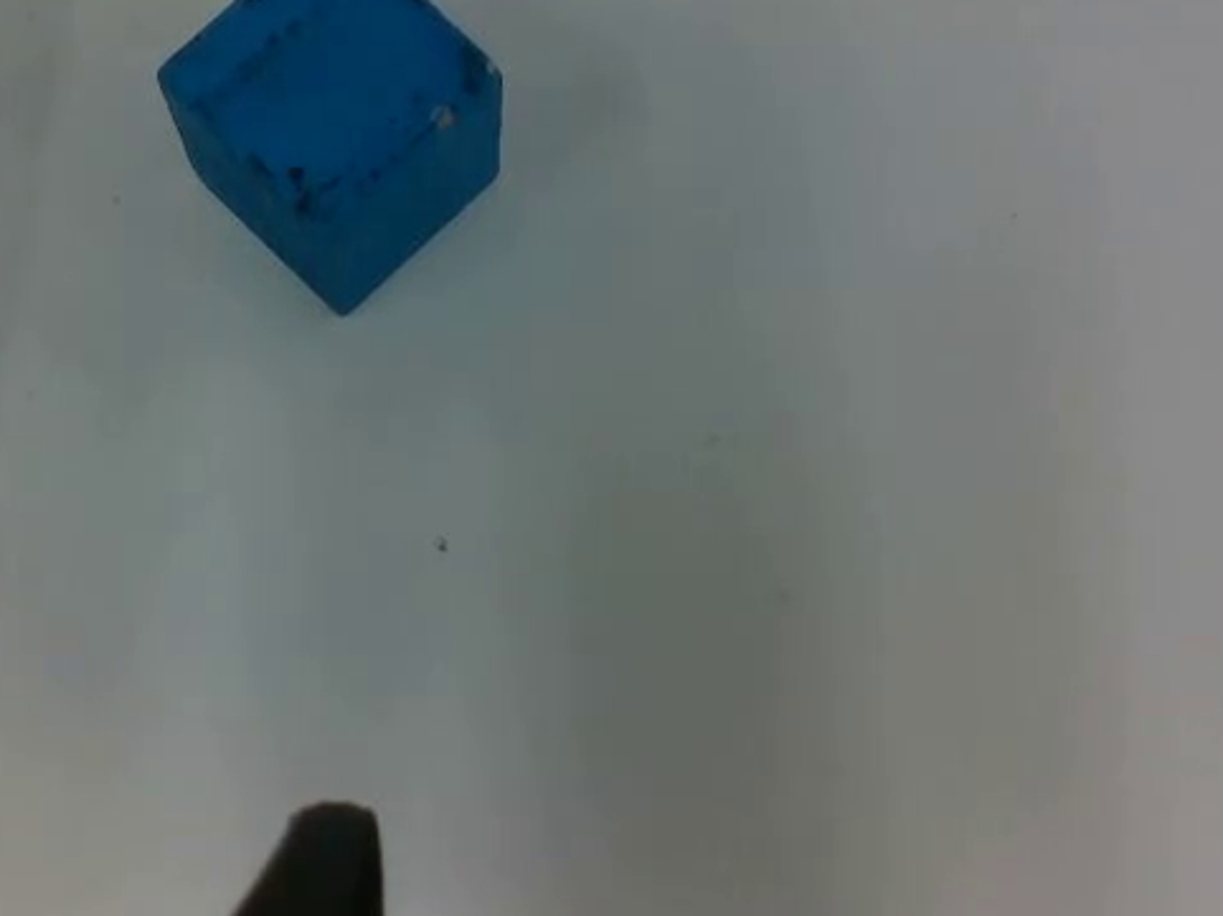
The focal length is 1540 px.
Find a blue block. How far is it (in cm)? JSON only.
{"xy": [333, 107], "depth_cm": 30.4}
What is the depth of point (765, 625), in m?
0.33
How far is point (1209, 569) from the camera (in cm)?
32.7
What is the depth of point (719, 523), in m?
0.33
